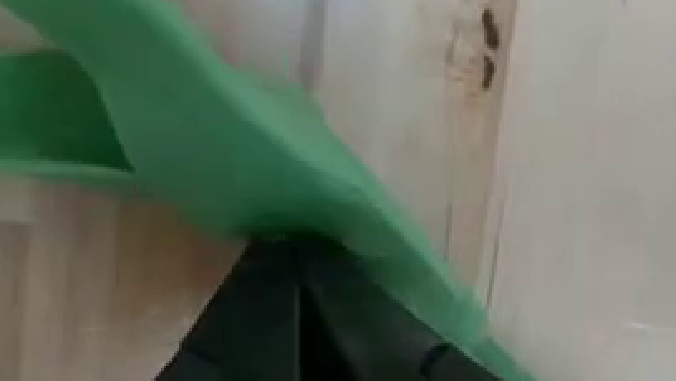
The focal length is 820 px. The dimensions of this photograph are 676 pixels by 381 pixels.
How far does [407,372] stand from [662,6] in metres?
0.071

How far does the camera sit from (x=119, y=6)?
3.57 inches

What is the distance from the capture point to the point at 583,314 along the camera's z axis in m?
0.124

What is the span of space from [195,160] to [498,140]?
41mm

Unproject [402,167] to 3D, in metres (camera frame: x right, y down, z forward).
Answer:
(0.008, -0.003, 0.110)

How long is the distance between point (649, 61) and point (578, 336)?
0.040 m

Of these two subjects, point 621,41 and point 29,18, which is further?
point 621,41

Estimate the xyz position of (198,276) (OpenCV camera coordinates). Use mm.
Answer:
(-18, 11, 104)

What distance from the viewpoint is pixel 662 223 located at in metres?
0.124

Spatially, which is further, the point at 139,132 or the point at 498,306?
the point at 498,306

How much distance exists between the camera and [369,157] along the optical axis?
108 mm

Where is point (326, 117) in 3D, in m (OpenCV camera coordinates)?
(-0.002, -0.009, 0.105)

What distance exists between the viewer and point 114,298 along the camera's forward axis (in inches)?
4.01

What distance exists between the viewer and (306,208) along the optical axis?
102 mm

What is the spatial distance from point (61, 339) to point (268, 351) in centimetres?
4.1

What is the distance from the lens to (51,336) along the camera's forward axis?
101mm

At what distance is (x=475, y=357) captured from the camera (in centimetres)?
11.8

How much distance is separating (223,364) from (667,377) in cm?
8.5

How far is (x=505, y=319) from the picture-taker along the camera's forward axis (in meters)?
0.120
